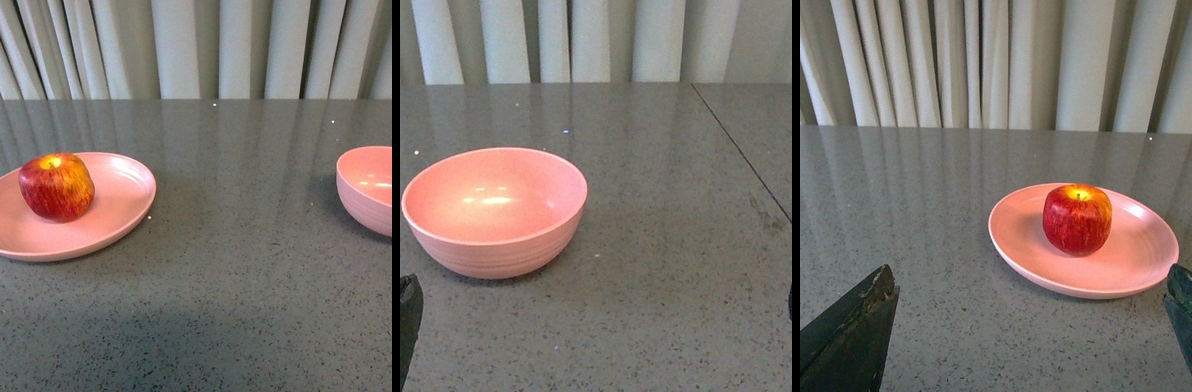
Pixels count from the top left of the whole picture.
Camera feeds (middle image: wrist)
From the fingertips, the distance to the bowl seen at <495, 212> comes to 29.3 centimetres.
